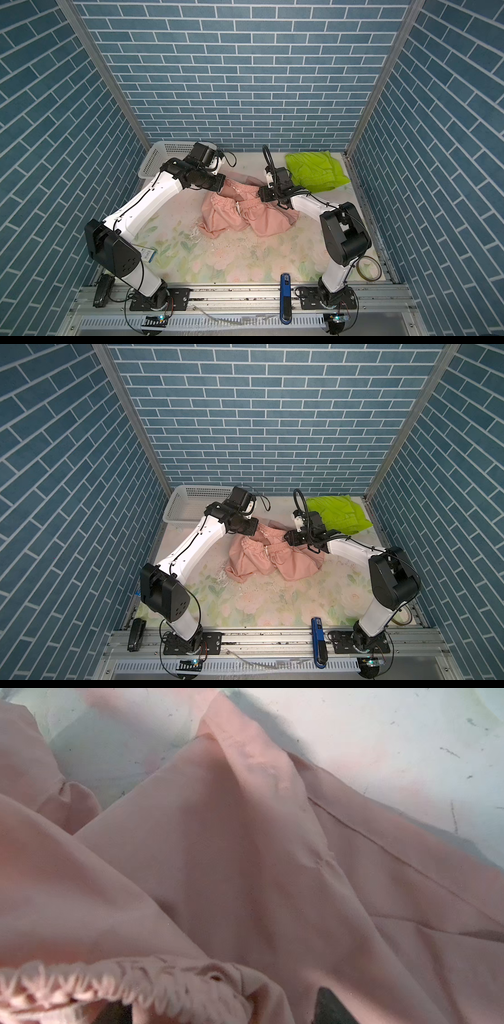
**Question:** Please give the horizontal and the vertical move that line up the jaws with the waistband seen at (105, 984). Answer in a sentence.
**Answer:** The planar move that aligns the end effector with the waistband seen at (105, 984) is 31 millimeters to the left and 12 millimeters up.

**Question:** Depth of the waistband seen at (105, 984) from the viewer? Answer in a sentence.
**Answer:** The photo places the waistband seen at (105, 984) at a depth of 87 millimeters.

